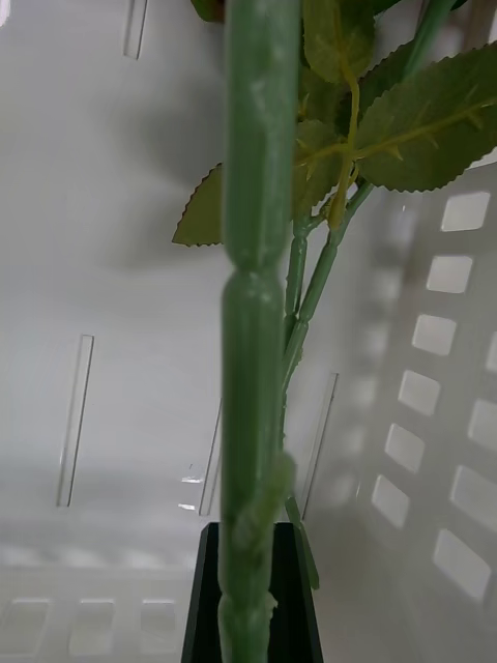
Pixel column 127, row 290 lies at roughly 16.1 centimetres from the camera.
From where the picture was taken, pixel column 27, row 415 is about 16.2 centimetres away.
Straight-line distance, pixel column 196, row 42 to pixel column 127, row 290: 9.7 centimetres.
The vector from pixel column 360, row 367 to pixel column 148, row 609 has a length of 14.4 centimetres.
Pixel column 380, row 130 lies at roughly 12.6 centimetres from the camera.
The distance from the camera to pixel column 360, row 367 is 18.8 centimetres.
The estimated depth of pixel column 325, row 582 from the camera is 18.7 centimetres.
